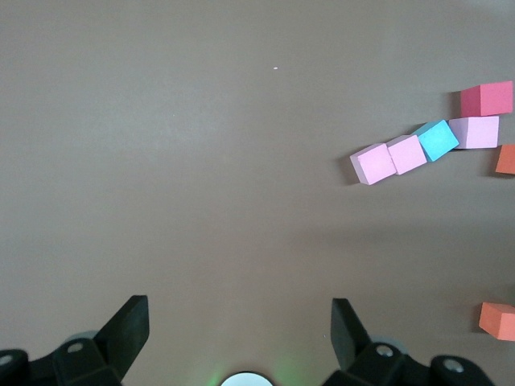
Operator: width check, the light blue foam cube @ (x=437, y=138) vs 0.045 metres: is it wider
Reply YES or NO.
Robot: YES.
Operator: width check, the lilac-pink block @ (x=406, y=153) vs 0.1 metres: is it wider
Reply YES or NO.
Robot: NO.
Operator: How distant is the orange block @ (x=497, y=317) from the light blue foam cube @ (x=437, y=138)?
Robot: Looks like 0.403 metres.
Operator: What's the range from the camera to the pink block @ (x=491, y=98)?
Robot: 0.594 metres.
